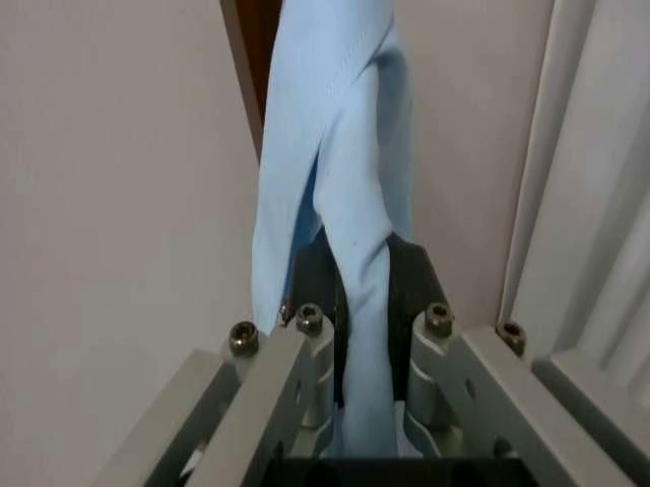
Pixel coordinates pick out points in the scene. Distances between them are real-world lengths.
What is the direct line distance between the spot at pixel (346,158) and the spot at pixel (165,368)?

The distance is about 399 mm.

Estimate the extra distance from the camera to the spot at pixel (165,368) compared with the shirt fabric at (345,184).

Roughly 309 mm farther from the camera.

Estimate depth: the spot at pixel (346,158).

Approximately 112 mm.

